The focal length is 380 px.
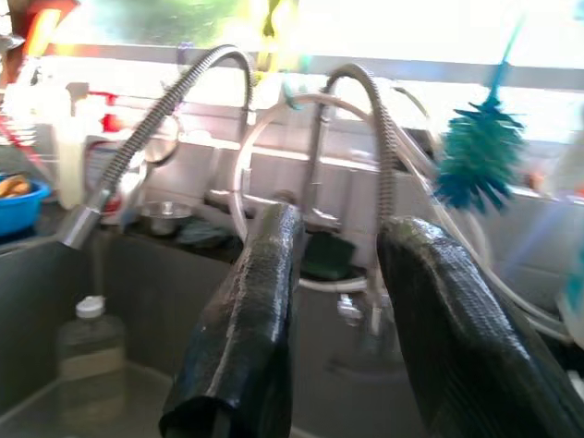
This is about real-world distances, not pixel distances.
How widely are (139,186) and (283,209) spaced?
1.645ft

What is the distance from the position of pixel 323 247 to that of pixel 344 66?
21.4 centimetres

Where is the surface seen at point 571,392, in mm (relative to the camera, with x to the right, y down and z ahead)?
(43, 26, 56)

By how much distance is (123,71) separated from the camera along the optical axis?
1.930 ft

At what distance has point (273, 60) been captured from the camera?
45.5cm

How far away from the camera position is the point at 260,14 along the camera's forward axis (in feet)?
1.542

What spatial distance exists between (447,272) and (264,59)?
0.442m

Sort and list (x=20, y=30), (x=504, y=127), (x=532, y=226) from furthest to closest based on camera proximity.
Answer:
(x=20, y=30) > (x=532, y=226) > (x=504, y=127)

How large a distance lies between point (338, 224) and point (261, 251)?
372 millimetres

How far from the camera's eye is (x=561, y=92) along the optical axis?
0.390m

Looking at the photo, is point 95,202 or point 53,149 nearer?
point 95,202

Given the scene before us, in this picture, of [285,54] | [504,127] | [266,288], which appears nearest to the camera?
[266,288]

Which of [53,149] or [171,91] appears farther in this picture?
[53,149]

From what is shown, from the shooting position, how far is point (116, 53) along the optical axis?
58.3cm

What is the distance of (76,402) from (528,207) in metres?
0.596

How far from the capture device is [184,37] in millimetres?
539

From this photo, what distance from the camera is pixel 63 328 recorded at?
1.508 feet

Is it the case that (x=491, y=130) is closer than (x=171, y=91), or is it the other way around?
(x=491, y=130)

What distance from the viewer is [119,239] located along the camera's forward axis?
53.4cm

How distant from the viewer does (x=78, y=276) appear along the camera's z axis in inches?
21.11

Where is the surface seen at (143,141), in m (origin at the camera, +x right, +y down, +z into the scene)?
(-0.126, -0.066, 0.307)

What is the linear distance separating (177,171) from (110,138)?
10.3cm

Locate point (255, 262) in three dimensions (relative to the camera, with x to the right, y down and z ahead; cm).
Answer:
(-0.7, 0.8, 6.7)
